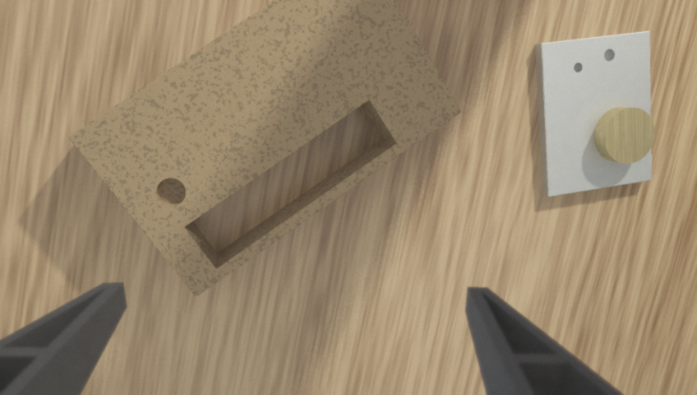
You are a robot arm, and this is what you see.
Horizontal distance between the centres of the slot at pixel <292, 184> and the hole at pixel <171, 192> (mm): 68mm
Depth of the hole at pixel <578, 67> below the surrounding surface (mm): 5mm
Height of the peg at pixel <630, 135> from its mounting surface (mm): 12mm
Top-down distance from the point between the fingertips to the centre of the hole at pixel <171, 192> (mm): 47mm
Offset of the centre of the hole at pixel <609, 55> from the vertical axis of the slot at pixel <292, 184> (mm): 230mm
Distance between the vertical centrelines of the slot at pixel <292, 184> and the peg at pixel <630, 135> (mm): 230mm
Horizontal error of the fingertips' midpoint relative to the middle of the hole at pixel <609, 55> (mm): 248mm
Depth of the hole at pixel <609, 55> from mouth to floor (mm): 4mm
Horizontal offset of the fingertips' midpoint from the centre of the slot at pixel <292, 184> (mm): 29mm
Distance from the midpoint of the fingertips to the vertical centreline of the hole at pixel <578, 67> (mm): 224mm
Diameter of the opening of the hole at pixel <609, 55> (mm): 8mm
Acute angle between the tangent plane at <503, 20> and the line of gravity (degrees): 90 degrees
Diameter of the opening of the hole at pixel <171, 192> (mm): 16mm
